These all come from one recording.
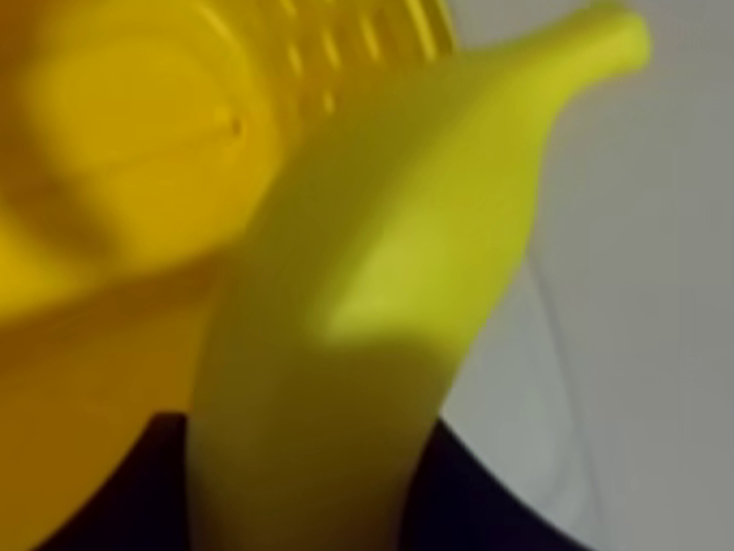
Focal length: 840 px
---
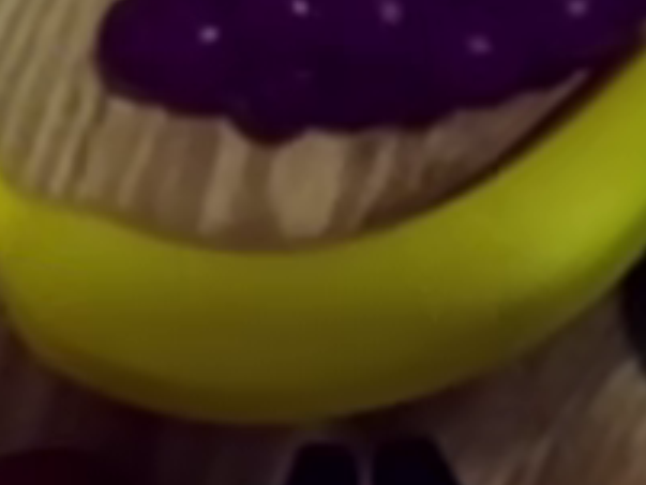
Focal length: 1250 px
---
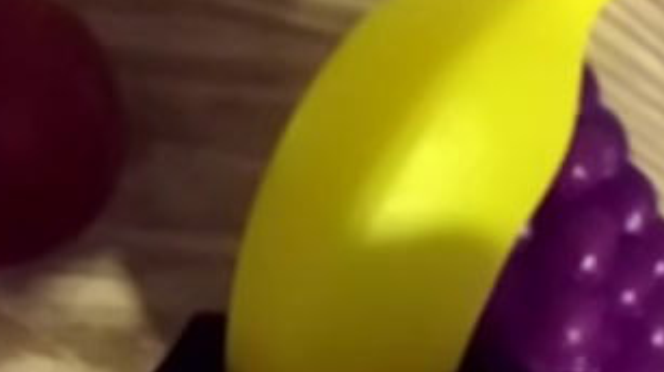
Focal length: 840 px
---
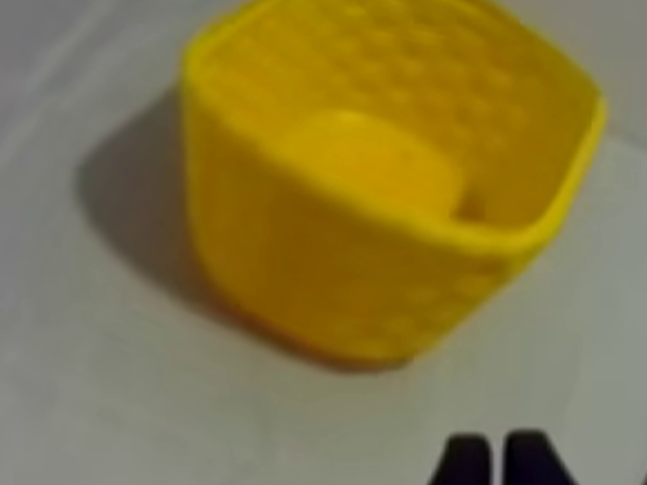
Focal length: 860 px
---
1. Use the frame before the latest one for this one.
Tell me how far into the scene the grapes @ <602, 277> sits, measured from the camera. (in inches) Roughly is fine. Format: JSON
{"value_in": 8}
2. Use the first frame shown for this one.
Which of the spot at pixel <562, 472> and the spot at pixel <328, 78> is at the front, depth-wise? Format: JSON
{"value": "spot at pixel <328, 78>"}
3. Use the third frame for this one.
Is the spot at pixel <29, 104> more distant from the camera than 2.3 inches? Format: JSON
{"value": true}
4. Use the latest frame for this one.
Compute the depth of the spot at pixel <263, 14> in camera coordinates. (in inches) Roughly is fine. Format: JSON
{"value_in": 18}
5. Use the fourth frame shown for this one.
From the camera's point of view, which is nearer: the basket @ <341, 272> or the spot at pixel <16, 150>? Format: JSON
{"value": "basket @ <341, 272>"}
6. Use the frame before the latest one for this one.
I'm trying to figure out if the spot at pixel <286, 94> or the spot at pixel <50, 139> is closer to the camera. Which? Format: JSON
{"value": "spot at pixel <50, 139>"}
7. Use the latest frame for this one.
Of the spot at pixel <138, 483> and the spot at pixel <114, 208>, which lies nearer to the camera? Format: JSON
{"value": "spot at pixel <138, 483>"}
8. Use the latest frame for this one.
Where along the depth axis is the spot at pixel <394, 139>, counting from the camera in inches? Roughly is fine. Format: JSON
{"value_in": 22}
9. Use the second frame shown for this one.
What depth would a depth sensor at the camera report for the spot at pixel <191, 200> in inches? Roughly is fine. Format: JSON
{"value_in": 11}
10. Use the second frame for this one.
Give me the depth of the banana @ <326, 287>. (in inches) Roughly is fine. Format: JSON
{"value_in": 9}
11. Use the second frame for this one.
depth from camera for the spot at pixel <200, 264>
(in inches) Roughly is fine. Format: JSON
{"value_in": 9}
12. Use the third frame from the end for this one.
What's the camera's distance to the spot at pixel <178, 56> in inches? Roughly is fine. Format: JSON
{"value_in": 10}
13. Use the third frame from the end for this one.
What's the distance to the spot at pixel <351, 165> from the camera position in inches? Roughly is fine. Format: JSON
{"value_in": 11}
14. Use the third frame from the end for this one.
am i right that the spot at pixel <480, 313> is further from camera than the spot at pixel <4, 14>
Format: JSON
{"value": false}
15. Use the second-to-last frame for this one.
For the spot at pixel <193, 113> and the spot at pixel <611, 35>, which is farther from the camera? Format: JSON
{"value": "spot at pixel <611, 35>"}
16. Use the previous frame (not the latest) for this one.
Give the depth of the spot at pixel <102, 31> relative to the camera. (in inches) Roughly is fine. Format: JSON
{"value_in": 7}
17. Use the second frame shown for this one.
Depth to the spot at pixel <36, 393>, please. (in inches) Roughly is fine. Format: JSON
{"value_in": 11}
